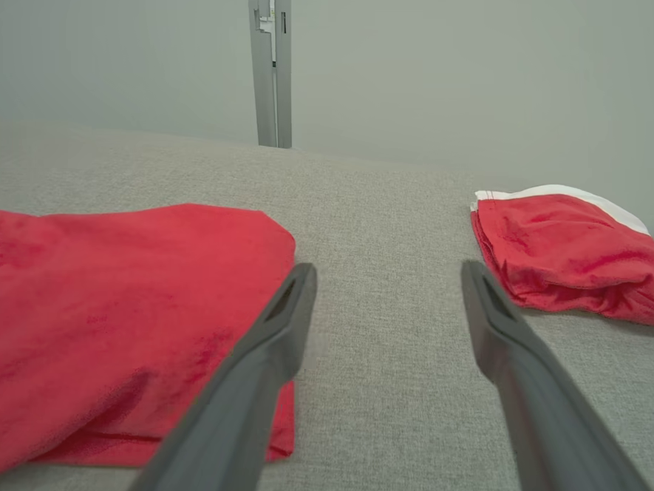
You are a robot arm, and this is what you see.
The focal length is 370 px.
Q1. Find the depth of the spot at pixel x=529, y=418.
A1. 2.4 in.

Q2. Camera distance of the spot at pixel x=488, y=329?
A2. 3.1 in.

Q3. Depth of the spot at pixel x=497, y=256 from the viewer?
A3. 11.3 in.

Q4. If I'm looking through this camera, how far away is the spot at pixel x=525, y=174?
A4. 30.8 in.

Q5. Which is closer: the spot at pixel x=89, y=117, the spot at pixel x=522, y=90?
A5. The spot at pixel x=522, y=90.

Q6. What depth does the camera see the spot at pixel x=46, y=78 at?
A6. 32.4 in.

